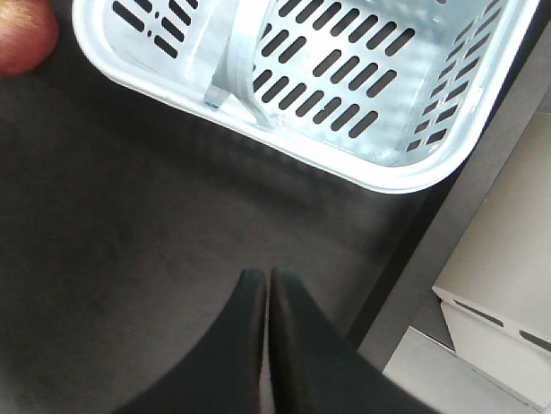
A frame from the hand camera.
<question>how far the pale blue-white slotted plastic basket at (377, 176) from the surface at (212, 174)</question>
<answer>Approx. 19.1 cm</answer>
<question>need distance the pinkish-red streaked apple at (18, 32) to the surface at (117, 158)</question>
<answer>Approx. 13.1 cm</answer>
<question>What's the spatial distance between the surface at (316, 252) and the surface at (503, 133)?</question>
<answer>Approx. 17.5 cm</answer>
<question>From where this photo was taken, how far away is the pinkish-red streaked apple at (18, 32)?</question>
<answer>Approx. 36.2 cm</answer>
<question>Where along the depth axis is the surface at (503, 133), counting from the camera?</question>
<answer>Approx. 32.8 cm</answer>
